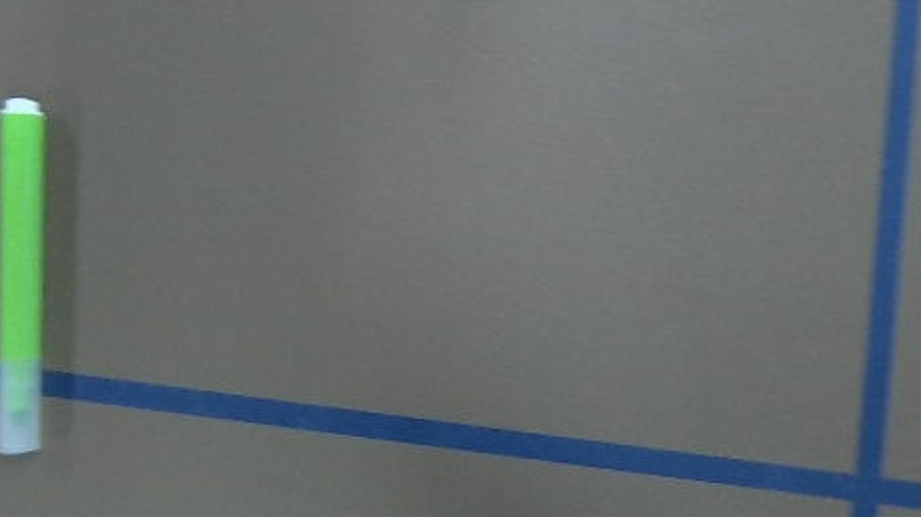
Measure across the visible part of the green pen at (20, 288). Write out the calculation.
Real span ≈ 12.0 cm
Opposite edges: (19, 452), (22, 99)
Span in pixels = √((22 − 19)² + (452 − 99)²) = 353 px
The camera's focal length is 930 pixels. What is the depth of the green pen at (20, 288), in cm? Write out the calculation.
Depth = focal length × real span ÷ span in pixels = 930 × 12.0 ÷ 353 = 31.6 cm
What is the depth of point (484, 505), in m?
0.31
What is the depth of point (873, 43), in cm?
30.1
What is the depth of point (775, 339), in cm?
29.9
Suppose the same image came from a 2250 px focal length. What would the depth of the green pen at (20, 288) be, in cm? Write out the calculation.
Depth = focal length × real span ÷ span in pixels = 2250 × 12.0 ÷ 353 = 76.5 cm
